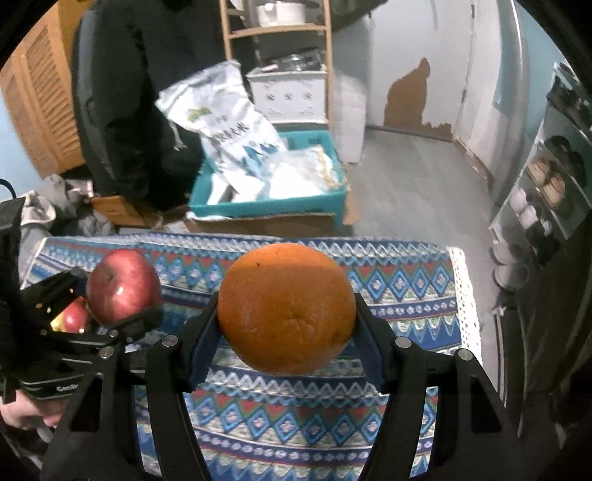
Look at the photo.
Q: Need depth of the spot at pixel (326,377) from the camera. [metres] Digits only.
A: 0.257
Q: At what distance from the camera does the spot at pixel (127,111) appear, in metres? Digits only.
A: 0.403
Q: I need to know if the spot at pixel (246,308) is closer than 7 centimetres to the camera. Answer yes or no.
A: No.
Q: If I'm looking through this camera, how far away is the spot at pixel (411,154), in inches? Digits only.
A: 45.8
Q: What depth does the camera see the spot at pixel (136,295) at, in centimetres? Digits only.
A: 13.8
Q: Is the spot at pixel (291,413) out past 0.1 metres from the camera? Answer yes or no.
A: Yes.
